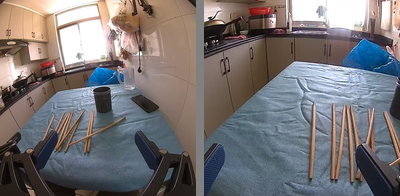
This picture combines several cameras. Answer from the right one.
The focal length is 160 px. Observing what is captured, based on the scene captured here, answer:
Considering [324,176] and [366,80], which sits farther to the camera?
[366,80]

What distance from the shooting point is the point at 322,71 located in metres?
0.670

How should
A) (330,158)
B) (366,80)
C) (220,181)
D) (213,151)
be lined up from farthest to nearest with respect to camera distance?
(366,80), (330,158), (220,181), (213,151)

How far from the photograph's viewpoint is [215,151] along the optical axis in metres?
0.090

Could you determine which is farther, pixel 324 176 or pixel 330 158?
pixel 330 158

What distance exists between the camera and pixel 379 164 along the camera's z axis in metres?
0.079

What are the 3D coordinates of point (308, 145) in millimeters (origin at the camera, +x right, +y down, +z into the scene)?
(12, 90, 285)

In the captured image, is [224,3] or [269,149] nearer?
[269,149]

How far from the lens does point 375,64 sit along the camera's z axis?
3.083 feet

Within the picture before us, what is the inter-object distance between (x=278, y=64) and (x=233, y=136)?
1.616 metres

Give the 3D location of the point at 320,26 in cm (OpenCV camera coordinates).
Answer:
(29.0, -104.2, 207.8)

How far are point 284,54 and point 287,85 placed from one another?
131.7 cm

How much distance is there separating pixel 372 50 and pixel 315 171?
0.912 metres

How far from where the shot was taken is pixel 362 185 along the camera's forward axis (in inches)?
7.87

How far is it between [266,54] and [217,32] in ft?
2.357

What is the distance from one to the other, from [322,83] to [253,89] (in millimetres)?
1237

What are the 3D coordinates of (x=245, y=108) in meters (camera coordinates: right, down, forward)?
(-0.145, 0.027, 0.382)

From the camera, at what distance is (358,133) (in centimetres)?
32.0

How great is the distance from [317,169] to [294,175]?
0.127 ft

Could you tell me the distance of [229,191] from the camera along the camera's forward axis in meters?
0.179

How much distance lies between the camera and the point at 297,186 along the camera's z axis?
0.661ft

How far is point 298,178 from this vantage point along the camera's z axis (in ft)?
0.705

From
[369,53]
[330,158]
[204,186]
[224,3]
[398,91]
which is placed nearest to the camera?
[204,186]
